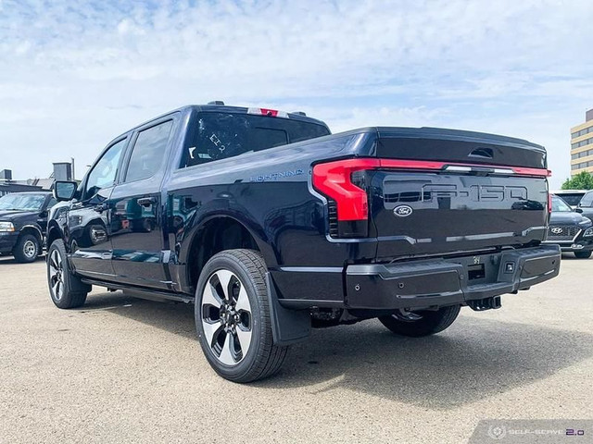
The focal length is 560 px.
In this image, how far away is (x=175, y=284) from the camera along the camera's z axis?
4.36m

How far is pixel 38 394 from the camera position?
3572mm

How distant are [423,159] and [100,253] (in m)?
3.56

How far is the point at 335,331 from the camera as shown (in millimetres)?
5246

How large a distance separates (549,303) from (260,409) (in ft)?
15.0

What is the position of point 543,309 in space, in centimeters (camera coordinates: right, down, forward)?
(273, 97, 618)

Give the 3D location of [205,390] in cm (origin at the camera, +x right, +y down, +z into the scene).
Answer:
(-58, 108, 359)

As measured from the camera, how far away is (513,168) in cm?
377

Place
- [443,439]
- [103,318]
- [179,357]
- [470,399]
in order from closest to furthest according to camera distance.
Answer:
[443,439], [470,399], [179,357], [103,318]

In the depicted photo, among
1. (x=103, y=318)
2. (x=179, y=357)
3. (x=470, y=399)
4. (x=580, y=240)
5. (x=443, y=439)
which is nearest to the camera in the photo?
(x=443, y=439)

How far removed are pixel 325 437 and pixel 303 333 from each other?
0.72m

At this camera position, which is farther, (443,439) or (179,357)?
(179,357)

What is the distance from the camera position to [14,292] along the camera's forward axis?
8.16 meters

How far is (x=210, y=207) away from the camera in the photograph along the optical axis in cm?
386

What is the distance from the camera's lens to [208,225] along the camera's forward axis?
405cm

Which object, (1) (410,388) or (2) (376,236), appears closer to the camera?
(2) (376,236)

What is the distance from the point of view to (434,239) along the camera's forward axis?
10.6ft

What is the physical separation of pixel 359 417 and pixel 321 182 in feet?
4.31

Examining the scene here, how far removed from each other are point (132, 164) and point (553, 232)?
10315mm

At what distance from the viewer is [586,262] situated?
12.0 m

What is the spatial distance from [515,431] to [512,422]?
0.35 ft

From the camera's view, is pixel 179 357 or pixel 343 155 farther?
pixel 179 357

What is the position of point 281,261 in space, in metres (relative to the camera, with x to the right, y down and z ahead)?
(-0.09, 0.24, 3.34)
